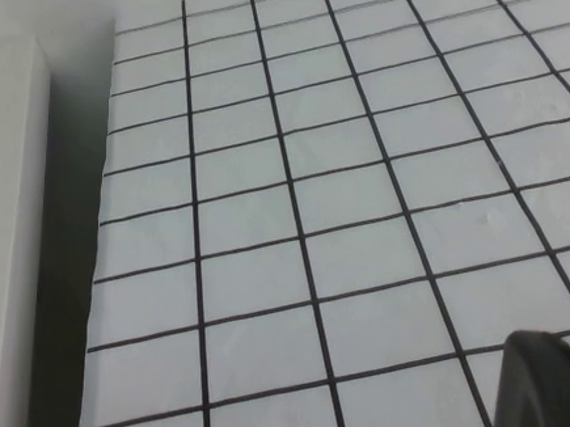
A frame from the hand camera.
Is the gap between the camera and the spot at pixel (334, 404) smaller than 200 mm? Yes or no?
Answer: no
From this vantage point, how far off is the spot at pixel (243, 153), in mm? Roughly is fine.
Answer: 437 mm
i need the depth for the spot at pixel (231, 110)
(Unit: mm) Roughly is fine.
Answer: 470 mm
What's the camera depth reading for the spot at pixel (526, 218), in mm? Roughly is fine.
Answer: 361 mm
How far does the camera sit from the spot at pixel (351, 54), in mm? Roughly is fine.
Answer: 488 mm
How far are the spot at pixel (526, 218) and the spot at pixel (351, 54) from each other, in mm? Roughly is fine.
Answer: 174 mm
